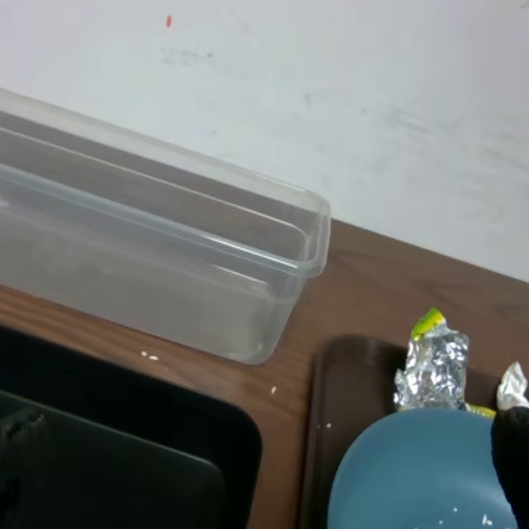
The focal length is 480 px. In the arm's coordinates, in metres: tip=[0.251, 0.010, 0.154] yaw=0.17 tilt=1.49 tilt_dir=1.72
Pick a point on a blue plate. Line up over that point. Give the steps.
Blue plate: pixel (416, 479)
Where the gripper would land: below the image
Offset right in the image ≈ 0.136 m
Offset up in the image ≈ 0.115 m
Image right, in the arm's axes = (cos(yaw), sin(yaw)) = (cos(0.17), sin(0.17)) = (0.986, 0.169)
Image up, in the arm's axes = (-sin(yaw), cos(yaw)) = (-0.169, 0.986)
Move = offset right * image right + offset up * image up = 0.136 * (0.986, 0.169) + 0.115 * (-0.169, 0.986) = (0.115, 0.136) m
New position = tip + move = (0.251, 0.010) + (0.115, 0.136) = (0.366, 0.146) m
Distance to move = sqrt(0.115^2 + 0.136^2) = 0.178 m
Lined up before moving (within 0.02 m)? 0.178 >= 0.02, so no
